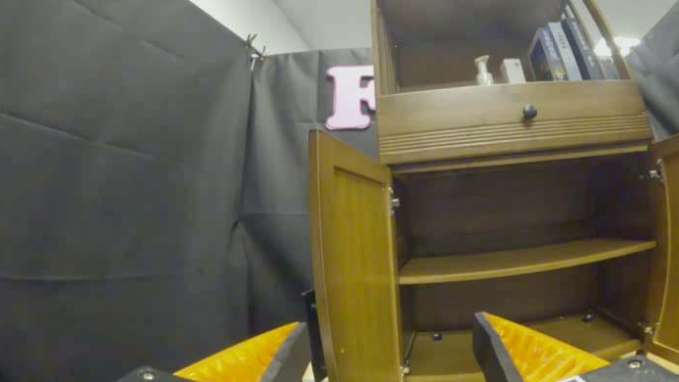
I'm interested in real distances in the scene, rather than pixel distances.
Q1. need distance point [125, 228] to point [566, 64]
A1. about 134 cm

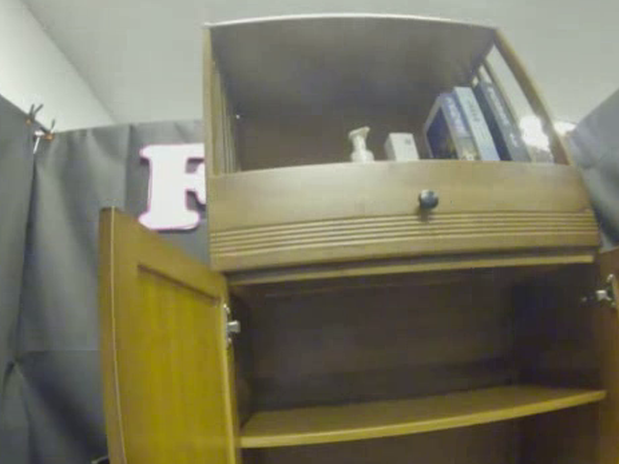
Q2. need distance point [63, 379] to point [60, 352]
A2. about 9 cm

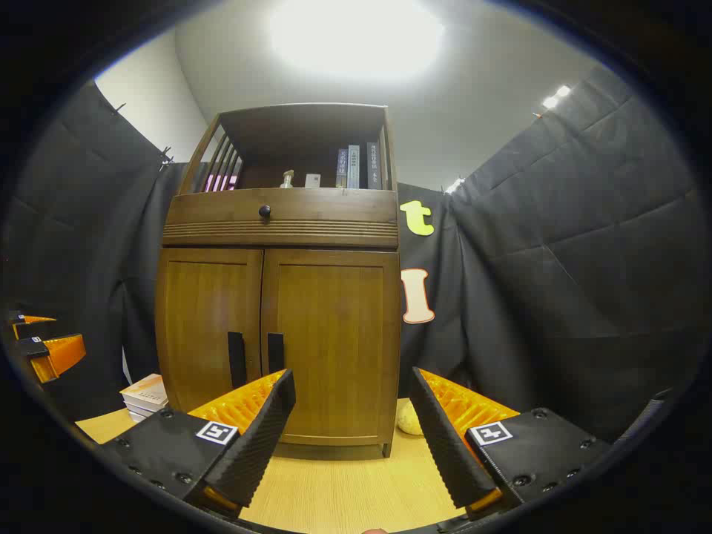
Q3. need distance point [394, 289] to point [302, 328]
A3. about 20 cm

